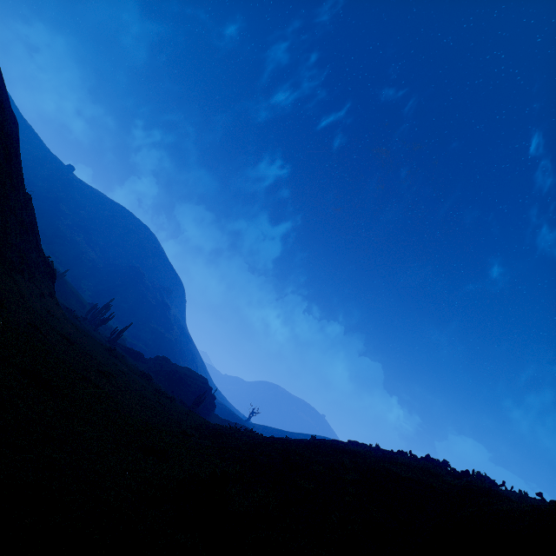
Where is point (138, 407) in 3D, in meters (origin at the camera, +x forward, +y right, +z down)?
(10.59, -5.31, 4.95)

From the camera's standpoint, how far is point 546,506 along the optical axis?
2.41 metres

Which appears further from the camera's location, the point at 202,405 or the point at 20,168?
the point at 202,405

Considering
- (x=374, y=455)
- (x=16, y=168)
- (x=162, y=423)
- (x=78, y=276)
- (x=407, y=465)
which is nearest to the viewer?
(x=407, y=465)

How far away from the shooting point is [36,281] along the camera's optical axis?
17.0 meters

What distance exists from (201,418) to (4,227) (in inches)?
608

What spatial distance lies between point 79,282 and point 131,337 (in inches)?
775

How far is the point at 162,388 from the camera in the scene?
3425 cm

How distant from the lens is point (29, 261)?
16562mm

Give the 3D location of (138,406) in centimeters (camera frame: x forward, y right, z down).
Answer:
(1106, -555, 510)

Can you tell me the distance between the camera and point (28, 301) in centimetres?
1327

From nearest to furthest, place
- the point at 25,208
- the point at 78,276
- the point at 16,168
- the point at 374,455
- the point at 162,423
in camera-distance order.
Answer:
the point at 374,455
the point at 162,423
the point at 16,168
the point at 25,208
the point at 78,276

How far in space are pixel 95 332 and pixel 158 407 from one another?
98.3ft

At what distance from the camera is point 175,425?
12.6m

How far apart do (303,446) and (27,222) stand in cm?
2088

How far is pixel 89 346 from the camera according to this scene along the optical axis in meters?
17.2

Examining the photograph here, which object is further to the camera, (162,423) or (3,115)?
(3,115)

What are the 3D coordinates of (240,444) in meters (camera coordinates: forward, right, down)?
(9.90, -1.35, 5.92)

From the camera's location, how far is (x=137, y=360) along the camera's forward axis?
4625 centimetres

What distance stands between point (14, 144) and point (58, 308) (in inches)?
409

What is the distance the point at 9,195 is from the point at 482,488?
2188cm

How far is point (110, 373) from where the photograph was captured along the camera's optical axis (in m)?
13.2

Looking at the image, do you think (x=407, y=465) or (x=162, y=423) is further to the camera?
(x=162, y=423)
